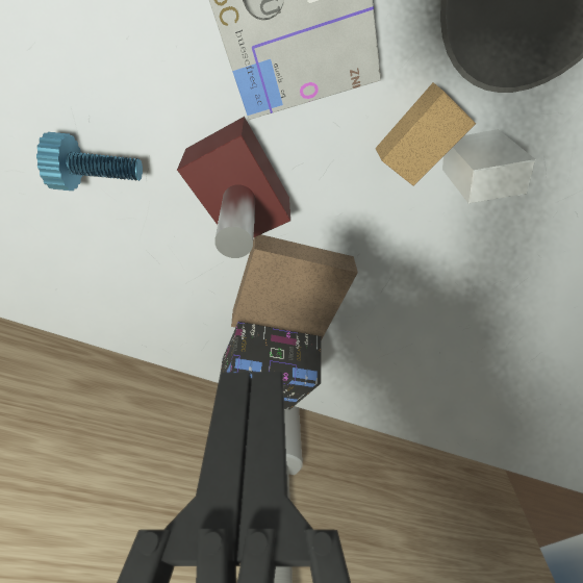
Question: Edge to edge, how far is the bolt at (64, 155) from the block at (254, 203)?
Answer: 1.2 inches

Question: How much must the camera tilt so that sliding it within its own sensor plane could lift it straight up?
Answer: 48°

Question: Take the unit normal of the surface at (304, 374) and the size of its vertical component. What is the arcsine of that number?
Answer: 17°

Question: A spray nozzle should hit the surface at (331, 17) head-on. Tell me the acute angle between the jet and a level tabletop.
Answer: 90°

